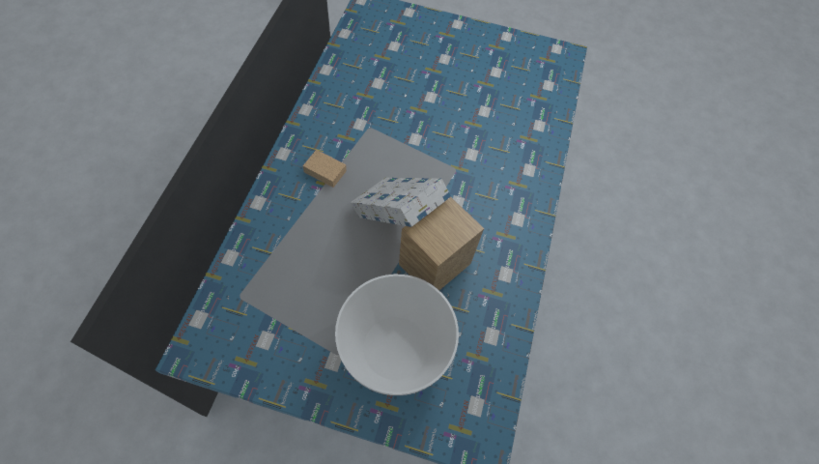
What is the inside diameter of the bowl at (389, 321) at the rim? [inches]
9.0 inches.
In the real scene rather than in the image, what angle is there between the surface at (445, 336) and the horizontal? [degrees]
68°.
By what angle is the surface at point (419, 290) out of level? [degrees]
76°.
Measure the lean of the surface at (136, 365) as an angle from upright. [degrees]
0°.
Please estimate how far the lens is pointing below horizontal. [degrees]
62°.
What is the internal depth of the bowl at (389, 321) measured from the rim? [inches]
4.6 inches.
